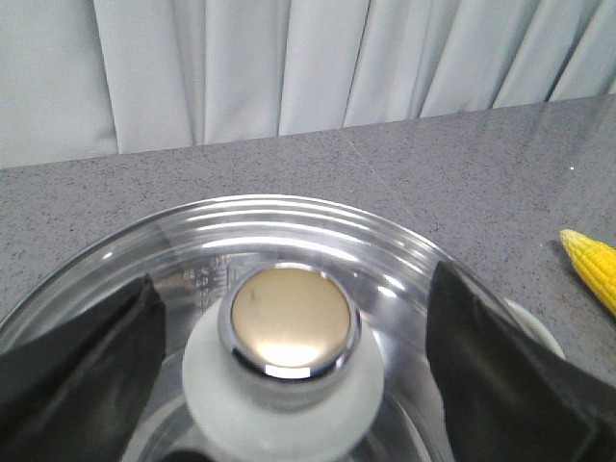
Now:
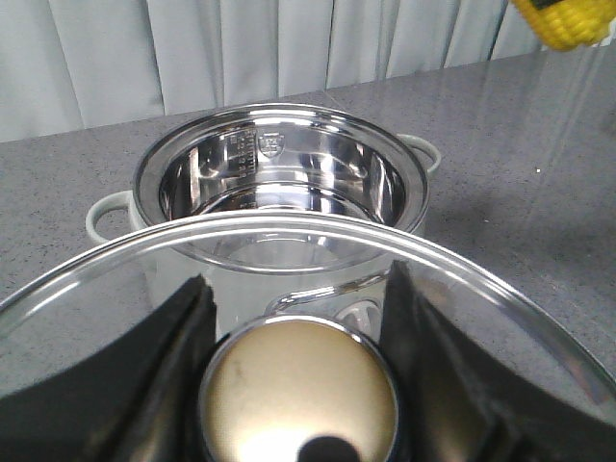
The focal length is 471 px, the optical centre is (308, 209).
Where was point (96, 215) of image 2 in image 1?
out of view
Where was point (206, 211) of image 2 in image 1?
hidden
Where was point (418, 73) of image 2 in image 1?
[461, 114]
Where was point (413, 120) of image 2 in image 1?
[458, 188]
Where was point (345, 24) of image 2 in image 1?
[377, 47]
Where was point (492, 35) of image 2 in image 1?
[558, 70]
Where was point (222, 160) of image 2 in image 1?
hidden
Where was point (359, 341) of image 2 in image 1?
moved
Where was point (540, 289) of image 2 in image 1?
out of view
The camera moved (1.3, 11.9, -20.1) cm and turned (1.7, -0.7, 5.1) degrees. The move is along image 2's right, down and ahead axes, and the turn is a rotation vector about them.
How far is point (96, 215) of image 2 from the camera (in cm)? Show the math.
Same point in image 1: out of view, so can't triangulate
Depth by eye ≈ 35.4 cm
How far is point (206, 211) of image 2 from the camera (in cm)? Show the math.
Same point in image 1: hidden, so can't triangulate
Depth by eye ≈ 45.8 cm
